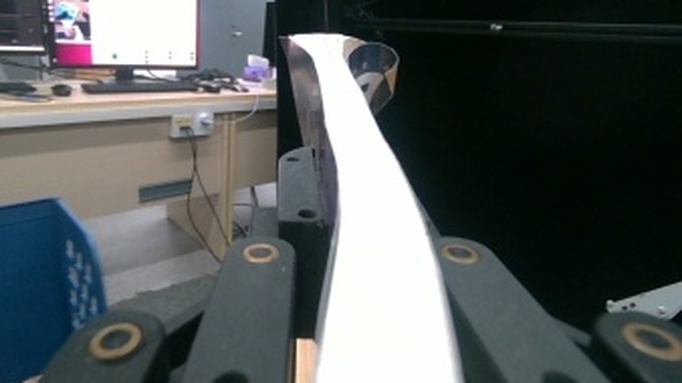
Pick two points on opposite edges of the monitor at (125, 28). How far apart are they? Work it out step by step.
Physical size ≈ 60.3 cm
Opposite edges: (48, 20), (198, 37)
Size in pixels = √((198 − 48)² + (37 − 20)²) = 151 px
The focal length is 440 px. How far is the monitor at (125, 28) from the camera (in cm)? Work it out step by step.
Distance = focal length × physical size ÷ size in pixels = 440 × 60.3 ÷ 151 = 175.7 cm
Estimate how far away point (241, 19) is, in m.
5.621
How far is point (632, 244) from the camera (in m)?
1.012
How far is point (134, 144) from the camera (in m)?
1.567
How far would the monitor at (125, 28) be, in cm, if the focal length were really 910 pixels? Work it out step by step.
Distance = focal length × physical size ÷ size in pixels = 910 × 60.3 ÷ 151 = 363.4 cm
